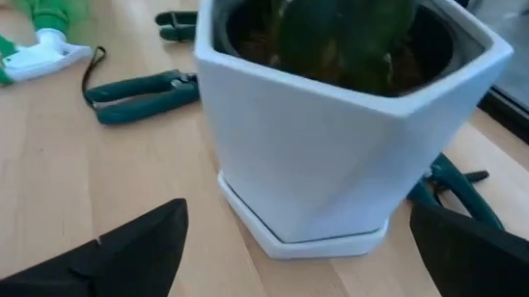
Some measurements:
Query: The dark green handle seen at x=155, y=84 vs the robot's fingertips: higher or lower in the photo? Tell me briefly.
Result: In the photo, the dark green handle seen at x=155, y=84 appears higher than the robot's fingertips.
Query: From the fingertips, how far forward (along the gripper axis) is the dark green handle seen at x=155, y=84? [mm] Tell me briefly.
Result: 218 millimetres in the pointing direction.
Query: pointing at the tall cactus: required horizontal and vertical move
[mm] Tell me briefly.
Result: Move the gripper 16 millimetres to the right and 62 millimetres up.
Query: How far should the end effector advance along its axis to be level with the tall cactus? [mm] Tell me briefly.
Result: 43 millimetres from the fingertips.
